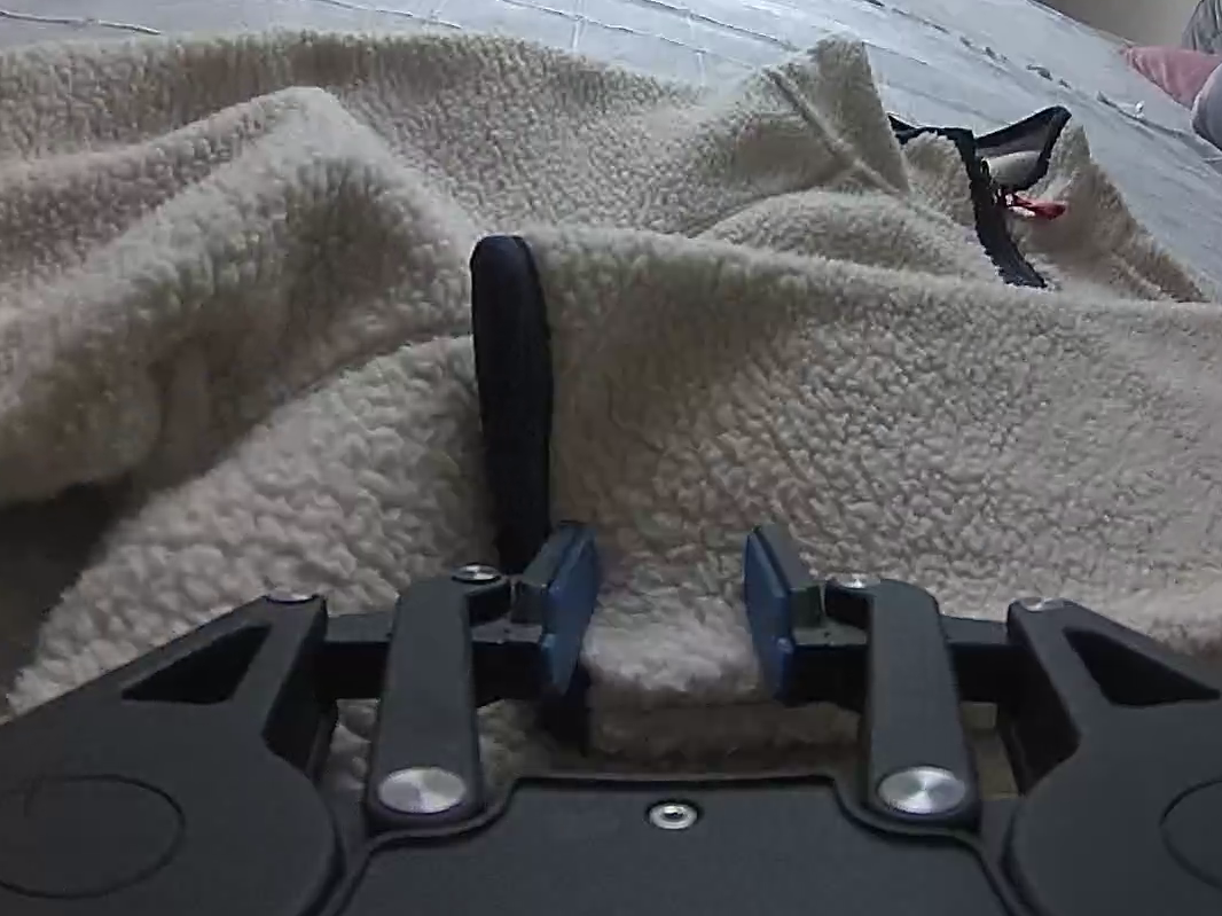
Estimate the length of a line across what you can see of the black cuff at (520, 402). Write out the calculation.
Physical size ≈ 1.3 cm
Opposite edges: (479, 406), (552, 400)
Size in the image = √((552 − 479)² + (406 − 400)²) = 73 px
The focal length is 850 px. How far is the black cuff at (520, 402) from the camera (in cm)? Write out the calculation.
Depth = focal length × physical size ÷ size in the image = 850 × 1.3 ÷ 73 = 15.1 cm
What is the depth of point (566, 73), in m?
0.309
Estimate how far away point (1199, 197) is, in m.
0.674
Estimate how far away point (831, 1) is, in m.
0.706
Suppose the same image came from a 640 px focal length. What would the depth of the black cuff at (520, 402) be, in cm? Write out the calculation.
Depth = focal length × physical size ÷ size in the image = 640 × 1.3 ÷ 73 = 11.4 cm
